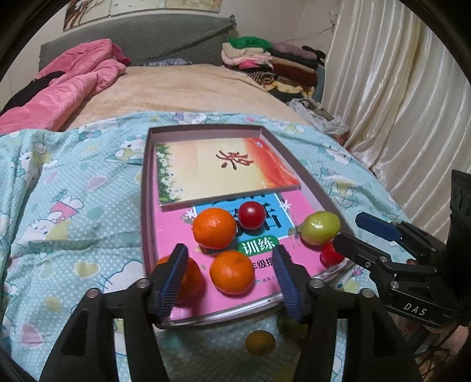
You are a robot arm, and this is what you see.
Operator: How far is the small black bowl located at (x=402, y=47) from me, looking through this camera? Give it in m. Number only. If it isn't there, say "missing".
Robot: missing
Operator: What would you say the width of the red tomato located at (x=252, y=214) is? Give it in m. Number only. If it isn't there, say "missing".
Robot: 0.031
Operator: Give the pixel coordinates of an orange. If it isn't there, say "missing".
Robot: (x=232, y=272)
